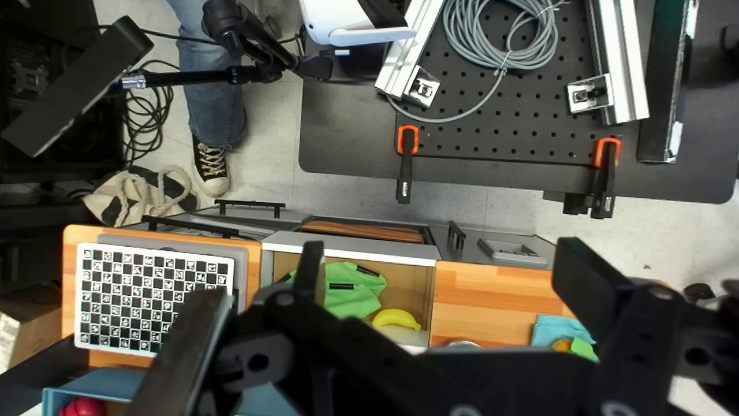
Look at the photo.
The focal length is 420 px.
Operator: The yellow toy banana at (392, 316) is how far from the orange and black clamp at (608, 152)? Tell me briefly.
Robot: Roughly 492 mm.
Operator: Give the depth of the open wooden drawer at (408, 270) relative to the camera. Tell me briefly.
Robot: Depth: 855 mm.
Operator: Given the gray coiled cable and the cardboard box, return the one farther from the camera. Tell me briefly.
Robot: Looks like the cardboard box.
